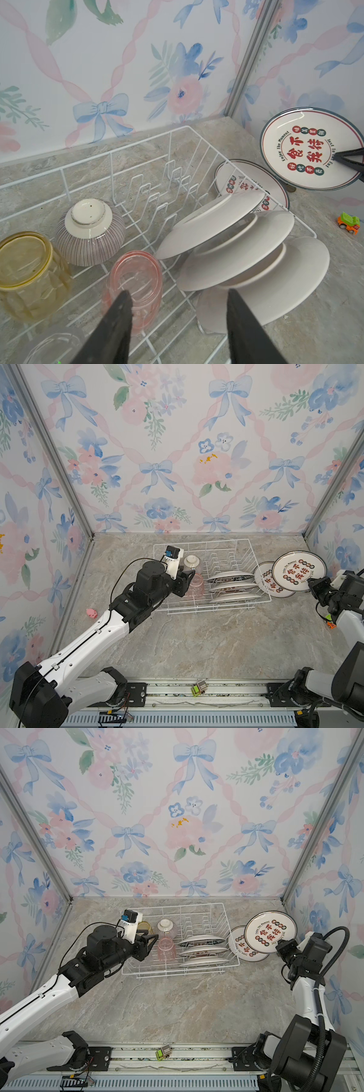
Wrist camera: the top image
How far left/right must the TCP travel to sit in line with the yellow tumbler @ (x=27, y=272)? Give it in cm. left by 16.3
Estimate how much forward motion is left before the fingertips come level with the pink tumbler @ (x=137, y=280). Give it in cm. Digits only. 11.6
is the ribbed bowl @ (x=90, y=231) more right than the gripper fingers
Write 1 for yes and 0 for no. 0
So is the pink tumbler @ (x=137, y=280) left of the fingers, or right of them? left
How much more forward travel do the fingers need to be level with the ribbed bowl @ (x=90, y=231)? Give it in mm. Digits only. 194
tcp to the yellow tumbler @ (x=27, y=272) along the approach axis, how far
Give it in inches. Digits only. 4.2
